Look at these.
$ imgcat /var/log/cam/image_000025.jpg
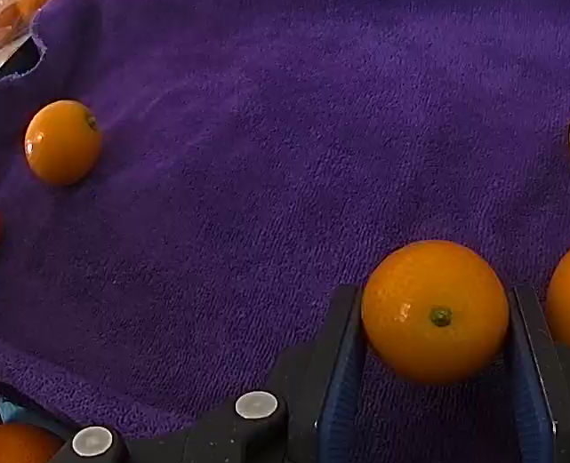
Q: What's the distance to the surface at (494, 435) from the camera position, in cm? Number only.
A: 11.4
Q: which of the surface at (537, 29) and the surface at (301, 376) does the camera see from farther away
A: surface at (537, 29)
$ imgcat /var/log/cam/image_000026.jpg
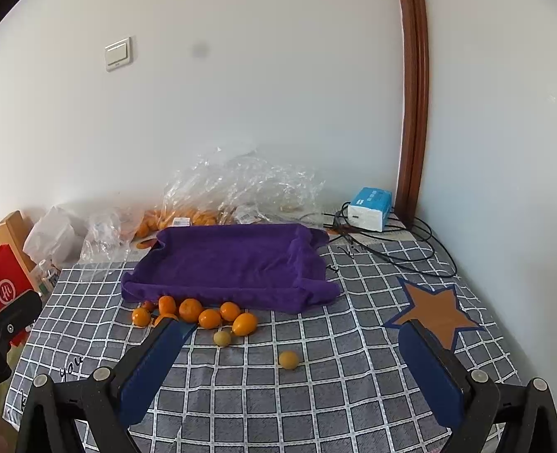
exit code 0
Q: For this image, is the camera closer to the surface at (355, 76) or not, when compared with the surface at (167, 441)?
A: no
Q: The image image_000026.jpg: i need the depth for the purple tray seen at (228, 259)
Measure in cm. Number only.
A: 51.6
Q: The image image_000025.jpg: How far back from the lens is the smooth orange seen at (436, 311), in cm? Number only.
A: 9.8
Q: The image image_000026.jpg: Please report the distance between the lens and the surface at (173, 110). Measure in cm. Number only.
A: 59.0
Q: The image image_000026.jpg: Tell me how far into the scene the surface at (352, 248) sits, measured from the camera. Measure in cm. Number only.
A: 53.0
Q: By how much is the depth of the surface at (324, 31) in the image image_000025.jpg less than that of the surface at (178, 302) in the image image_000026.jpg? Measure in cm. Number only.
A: 17.4
